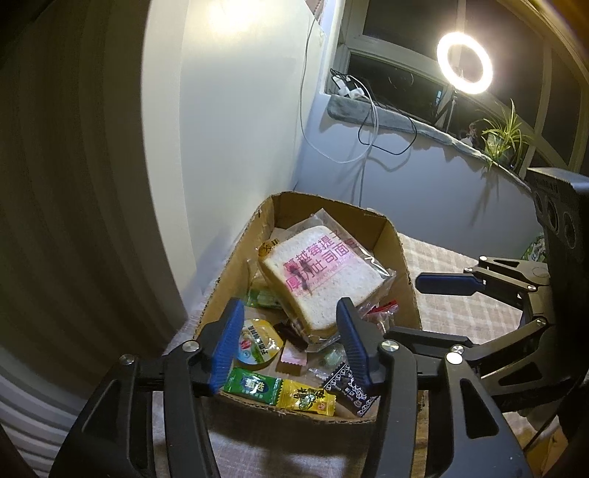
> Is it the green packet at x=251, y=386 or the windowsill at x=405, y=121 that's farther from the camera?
windowsill
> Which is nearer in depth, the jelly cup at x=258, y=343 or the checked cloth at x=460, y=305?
jelly cup
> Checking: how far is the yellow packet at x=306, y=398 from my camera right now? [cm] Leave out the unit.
14.7
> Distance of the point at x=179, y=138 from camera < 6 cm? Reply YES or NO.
NO
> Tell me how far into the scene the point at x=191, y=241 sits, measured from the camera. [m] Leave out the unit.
0.196
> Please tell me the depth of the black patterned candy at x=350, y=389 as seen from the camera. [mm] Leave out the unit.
153
